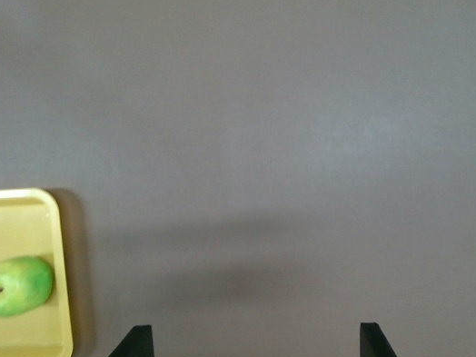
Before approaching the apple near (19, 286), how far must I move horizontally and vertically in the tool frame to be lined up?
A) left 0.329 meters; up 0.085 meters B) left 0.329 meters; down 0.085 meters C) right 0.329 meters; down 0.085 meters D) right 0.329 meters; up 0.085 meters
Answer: B
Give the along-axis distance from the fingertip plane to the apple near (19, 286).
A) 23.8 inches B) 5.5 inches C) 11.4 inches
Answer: C
